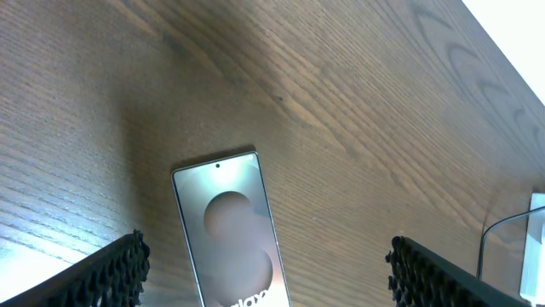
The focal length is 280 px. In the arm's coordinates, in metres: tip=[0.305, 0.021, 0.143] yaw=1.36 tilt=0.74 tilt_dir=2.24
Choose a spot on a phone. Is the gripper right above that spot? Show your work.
Phone: pixel (226, 217)
Where the gripper would land: (181, 209)
Offset right in the image ≈ 0.037 m
Offset up in the image ≈ -0.010 m
Image right, in the arm's axes = (cos(yaw), sin(yaw)) = (cos(1.36), sin(1.36)) = (0.209, 0.978)
Image up, in the arm's axes = (-sin(yaw), cos(yaw)) = (-0.978, 0.209)
Move = offset right × image right + offset up × image up = 0.037 × (0.209, 0.978) + (-0.010) × (-0.978, 0.209) = (0.018, 0.034) m
Target = tip + move = (0.305, 0.021) + (0.018, 0.034) = (0.323, 0.055) m
Distance to move = √(0.018² + 0.034²) = 0.038 m
Lined up (within 0.02 m)? 0.038 ≥ 0.02, so no
